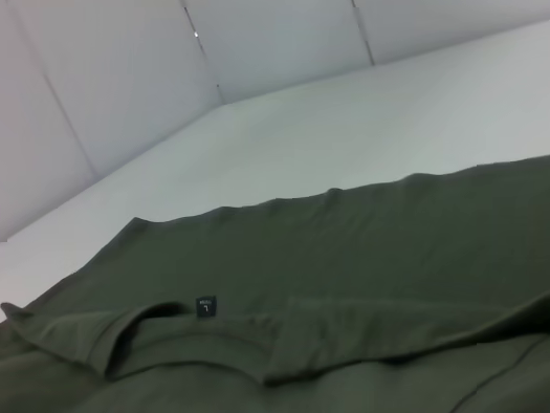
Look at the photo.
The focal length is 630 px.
camera-to-point at <52, 39> distance (millimetres):
1102
the point at <27, 93> depth (from camera) (millimetres):
1059
the point at <65, 161> observed depth (millimetres):
1110
depth at the point at <99, 173> (millimetres):
1162
the point at <118, 188> z distance from camera (millimetres):
1040
the point at <438, 19> distance from viewpoint (millimetres):
1057
the point at <85, 73> z-depth (millimetres):
1150
